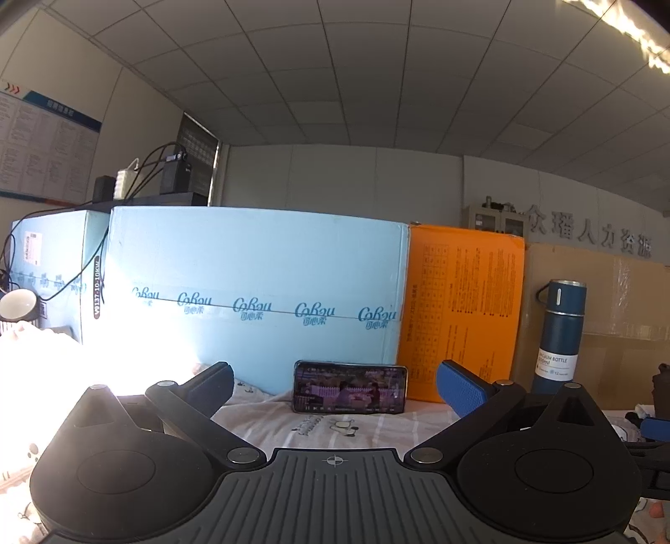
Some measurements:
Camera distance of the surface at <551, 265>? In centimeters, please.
Approx. 42.4 cm.
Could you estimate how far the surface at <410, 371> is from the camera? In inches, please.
Approx. 19.2 in.
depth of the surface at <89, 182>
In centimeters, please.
Approx. 187.9 cm.
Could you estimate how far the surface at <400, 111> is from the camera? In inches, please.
Approx. 113.0 in.
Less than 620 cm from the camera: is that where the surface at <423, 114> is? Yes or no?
Yes.
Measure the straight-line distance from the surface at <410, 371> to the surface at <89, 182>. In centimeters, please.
Approx. 276.5 cm.
